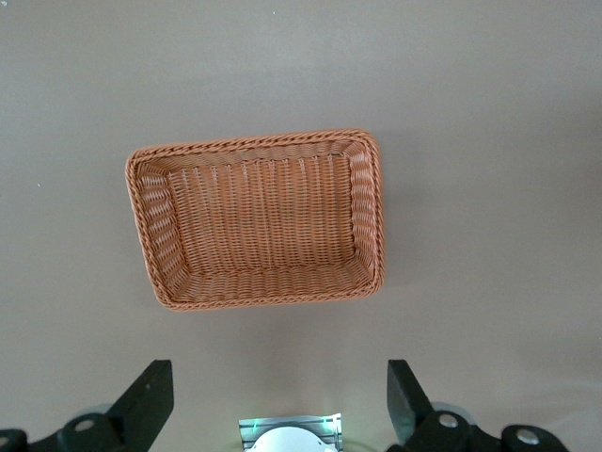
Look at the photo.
Operator: If the end effector travels 100 cm straight along where it's pointed, does it stop short of the brown basket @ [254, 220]? Write 1 for yes and 0 for no.
Robot: 0
Operator: Which direction, up or down in its own view, must the hand go to point right at the brown basket? Tell me briefly.
Robot: I'd say up.
Operator: How much lateral travel brings the tool tip in line with the brown basket? In cm, please. A rough figure will do. Tell me briefly.
Robot: About 7 cm left, I think.
